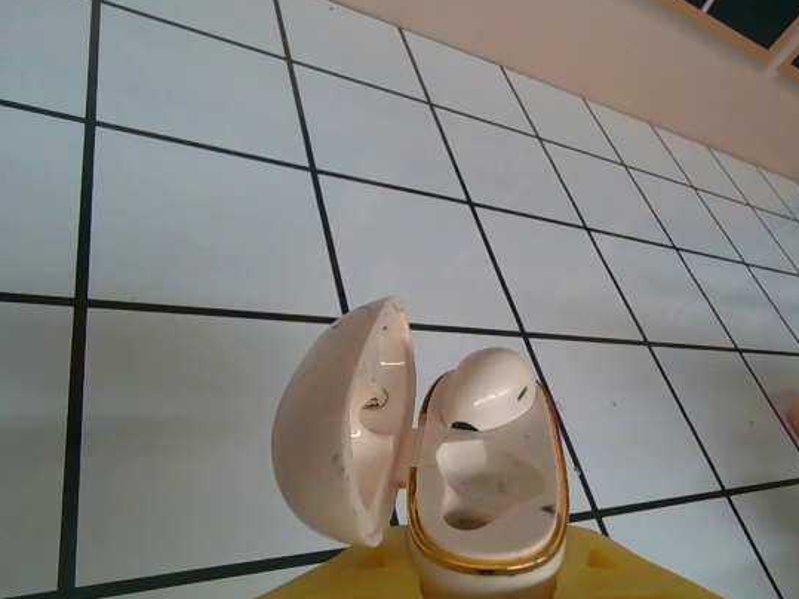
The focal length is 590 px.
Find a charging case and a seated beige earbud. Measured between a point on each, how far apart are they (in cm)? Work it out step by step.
Charging case: at (486, 491), depth ≈ 8.7 cm
Seated beige earbud: at (492, 390), depth ≈ 9.5 cm
Offset in the image plane ≈ 1.4 cm
Depth offset = 9.5 − 8.7 = 0.8 cm
Total distance = √(offset in the image plane² + depth offset²) = √(1.4² + 0.8²) = 1.6 cm
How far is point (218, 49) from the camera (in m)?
0.329
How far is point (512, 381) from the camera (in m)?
0.097
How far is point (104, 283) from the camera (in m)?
0.213
